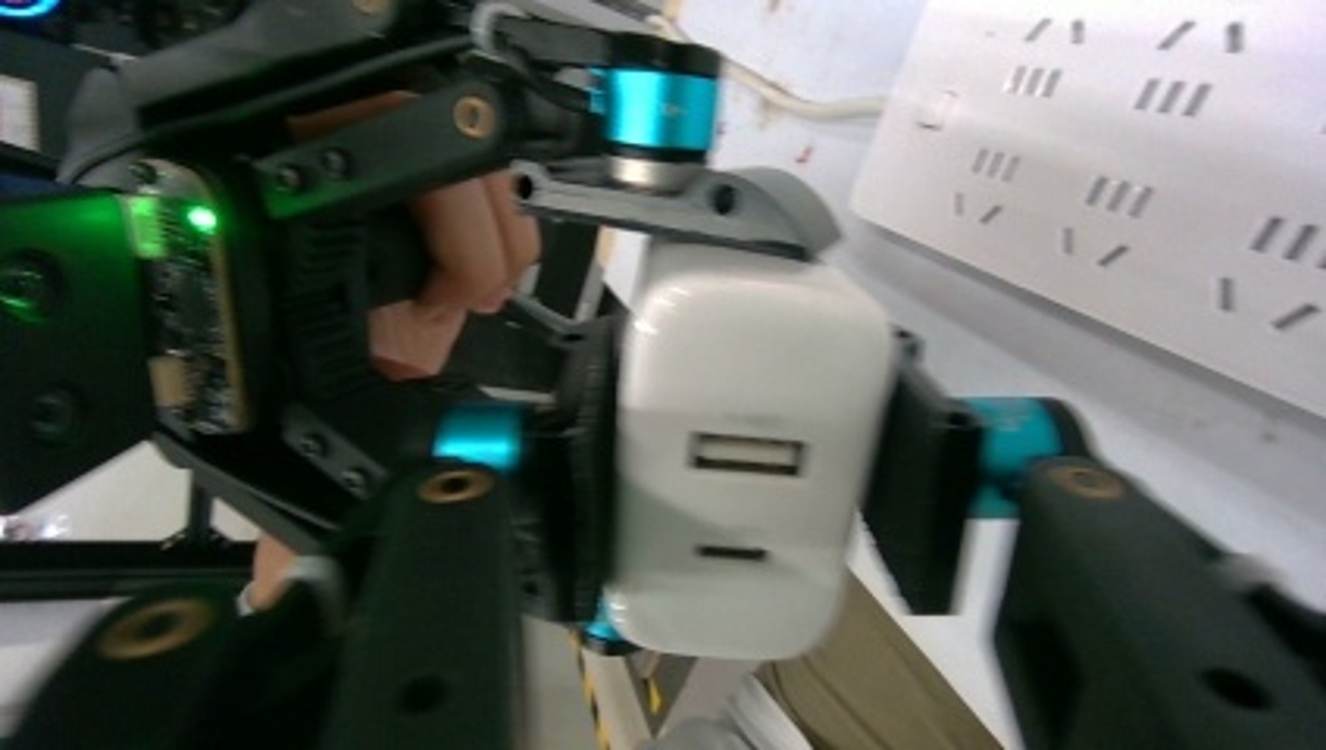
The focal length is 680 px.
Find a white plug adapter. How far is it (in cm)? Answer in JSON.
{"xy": [758, 348], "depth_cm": 5.9}
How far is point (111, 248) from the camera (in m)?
0.091
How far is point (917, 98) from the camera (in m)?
0.242
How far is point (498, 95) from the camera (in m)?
0.077
